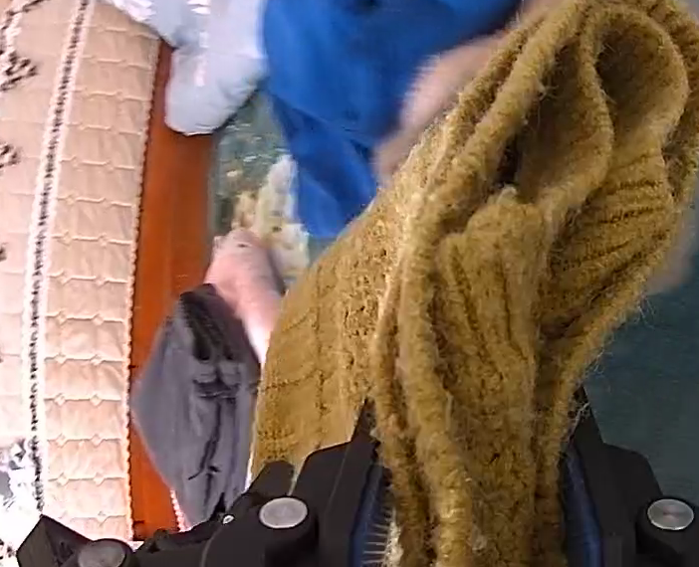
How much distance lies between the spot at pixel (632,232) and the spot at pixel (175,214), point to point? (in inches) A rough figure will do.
Best guess: 38 inches.
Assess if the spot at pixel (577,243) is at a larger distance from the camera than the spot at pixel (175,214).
no
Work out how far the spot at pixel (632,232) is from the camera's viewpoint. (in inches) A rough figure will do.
The depth is 4 inches.
